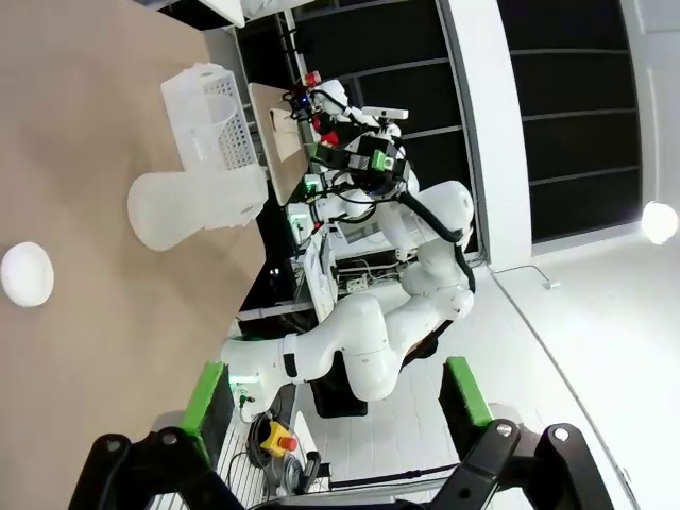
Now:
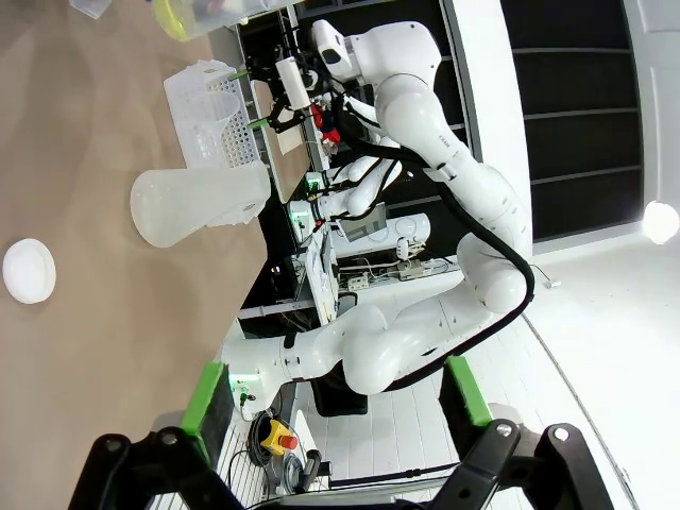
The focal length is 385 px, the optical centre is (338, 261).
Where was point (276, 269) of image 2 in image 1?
[275, 271]
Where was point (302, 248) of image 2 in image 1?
[300, 250]
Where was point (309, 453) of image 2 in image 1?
[309, 454]
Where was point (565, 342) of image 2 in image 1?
[565, 343]
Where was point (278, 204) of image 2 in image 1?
[277, 206]
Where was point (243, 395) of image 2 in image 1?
[243, 397]
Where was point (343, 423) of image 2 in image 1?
[344, 424]
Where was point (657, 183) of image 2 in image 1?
[655, 183]
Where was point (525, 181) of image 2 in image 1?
[523, 182]
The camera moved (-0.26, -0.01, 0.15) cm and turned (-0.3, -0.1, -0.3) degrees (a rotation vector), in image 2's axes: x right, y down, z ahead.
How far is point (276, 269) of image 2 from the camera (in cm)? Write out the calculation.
Match in image 1: (275, 271)
Lens distortion: small
With the camera's turn undone = (275, 271) rotated by (0.3, 0.1, 0.3) degrees = (276, 269)
Shift in x = 276 - 276 = 0 px, too small to triangulate
Estimated depth ≈ 280.6 cm
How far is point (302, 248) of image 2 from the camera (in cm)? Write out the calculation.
Match in image 1: (300, 250)
Lens distortion: small
With the camera's turn undone = (300, 250) rotated by (0.3, 0.1, 0.3) degrees = (301, 248)
Shift in x = 301 - 302 = -1 px, too small to triangulate
Estimated depth ≈ 201.8 cm
